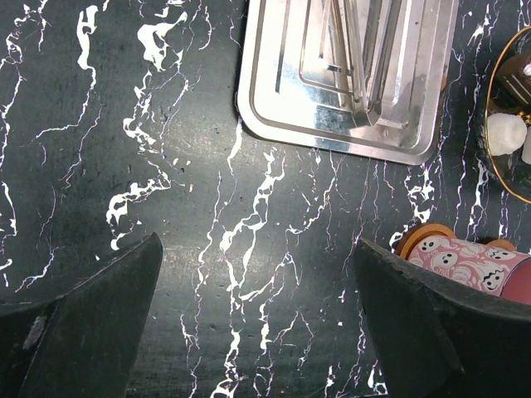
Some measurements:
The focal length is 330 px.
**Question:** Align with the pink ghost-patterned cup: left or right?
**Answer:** right

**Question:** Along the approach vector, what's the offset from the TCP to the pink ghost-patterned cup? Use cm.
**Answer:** 6.4 cm

